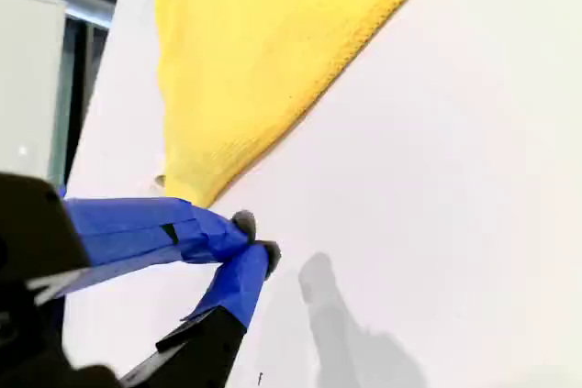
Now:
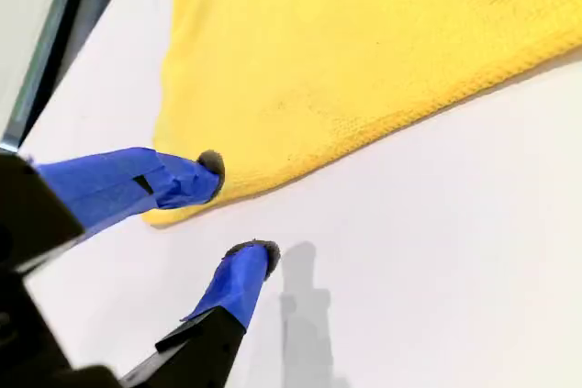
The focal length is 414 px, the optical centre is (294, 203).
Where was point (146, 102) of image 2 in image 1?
[153, 115]
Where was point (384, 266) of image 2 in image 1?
[411, 165]
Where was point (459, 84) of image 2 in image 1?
out of view
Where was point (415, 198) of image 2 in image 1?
[426, 79]
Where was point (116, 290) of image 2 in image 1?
[162, 298]
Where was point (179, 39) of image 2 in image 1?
[167, 42]
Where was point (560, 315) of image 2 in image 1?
out of view
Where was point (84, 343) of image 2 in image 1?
[145, 359]
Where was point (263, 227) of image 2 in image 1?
[281, 180]
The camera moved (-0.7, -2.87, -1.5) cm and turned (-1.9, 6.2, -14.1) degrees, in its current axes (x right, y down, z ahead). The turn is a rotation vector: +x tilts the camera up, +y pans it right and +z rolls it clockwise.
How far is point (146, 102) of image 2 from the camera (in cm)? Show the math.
Match in image 1: (153, 115)
Lens distortion: small
With the camera's turn undone = (153, 115) rotated by (1.9, -6.2, 14.1) degrees = (129, 58)
Disparity in y = 58 - 102 = -44 px
Pixels from centre = 58 - 203 = -145 px
Depth = (focal length * move down - pixels from centre * move ahead) / disparity = (414 * (-2.87) - (-145) * (-1.5)) / (-44) = (-1188.18 - 217.5) / (-44) = -1405.68 / (-44) = 31.9 cm
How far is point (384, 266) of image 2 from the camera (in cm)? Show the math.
Match in image 1: (411, 165)
Lens distortion: small
With the camera's turn undone = (411, 165) rotated by (1.9, -6.2, 14.1) degrees = (372, 176)
Disparity in y = 176 - 266 = -90 px
Pixels from centre = 176 - 203 = -27 px
Depth = (focal length * move down - pixels from centre * move ahead) / disparity = (414 * (-2.87) - (-27) * (-1.5)) / (-90) = (-1188.18 - 40.5) / (-90) = -1228.68 / (-90) = 13.7 cm
